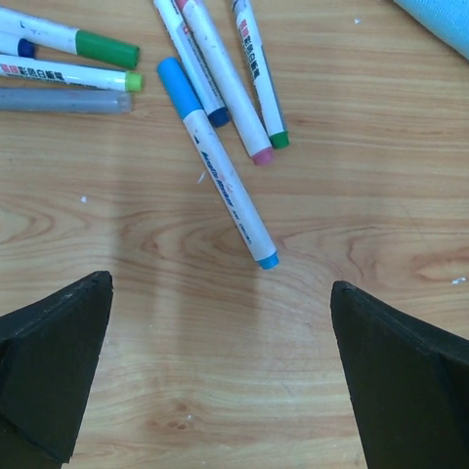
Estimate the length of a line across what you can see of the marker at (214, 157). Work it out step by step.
Real span: about 12.2 cm
Opposite edges: (164, 61), (272, 267)
Span in the image = sqrt((272 - 164)^2 + (267 - 61)^2) = 233 px
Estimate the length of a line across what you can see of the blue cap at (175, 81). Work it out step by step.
Real span: about 3.0 cm
Opposite edges: (164, 59), (191, 111)
Span in the image = sqrt((191 - 164)^2 + (111 - 59)^2) = 59 px
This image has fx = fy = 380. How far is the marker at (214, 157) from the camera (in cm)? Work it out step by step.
Distance = focal length * real span / span in the image = 380 * 12.2 / 233 = 19.9 cm
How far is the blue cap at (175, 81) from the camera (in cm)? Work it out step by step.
Distance = focal length * real span / span in the image = 380 * 3.0 / 59 = 19.3 cm
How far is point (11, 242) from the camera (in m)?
0.20
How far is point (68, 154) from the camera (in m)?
0.20
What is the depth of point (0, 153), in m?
0.20
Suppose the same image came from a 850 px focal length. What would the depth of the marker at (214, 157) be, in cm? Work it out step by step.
Distance = focal length * real span / span in the image = 850 * 12.2 / 233 = 44.5 cm
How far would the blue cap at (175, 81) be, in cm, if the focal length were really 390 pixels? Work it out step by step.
Distance = focal length * real span / span in the image = 390 * 3.0 / 59 = 19.8 cm
